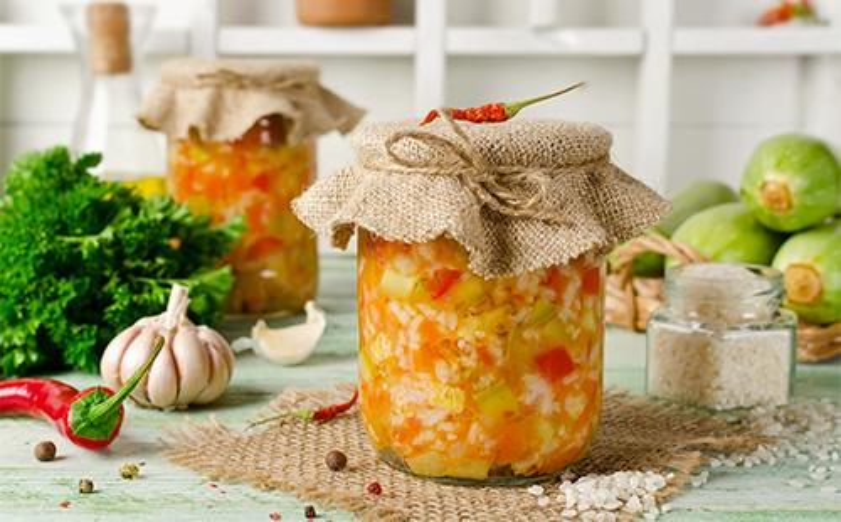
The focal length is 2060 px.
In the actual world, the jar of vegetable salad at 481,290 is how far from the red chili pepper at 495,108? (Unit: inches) About 2.9 in
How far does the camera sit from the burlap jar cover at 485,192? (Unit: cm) About 70.5 cm
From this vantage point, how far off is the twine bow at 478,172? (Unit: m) About 0.704 m
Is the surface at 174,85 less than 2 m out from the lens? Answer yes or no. Yes
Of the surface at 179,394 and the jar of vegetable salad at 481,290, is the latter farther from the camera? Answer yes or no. No
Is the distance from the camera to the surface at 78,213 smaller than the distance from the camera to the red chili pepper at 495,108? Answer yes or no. No
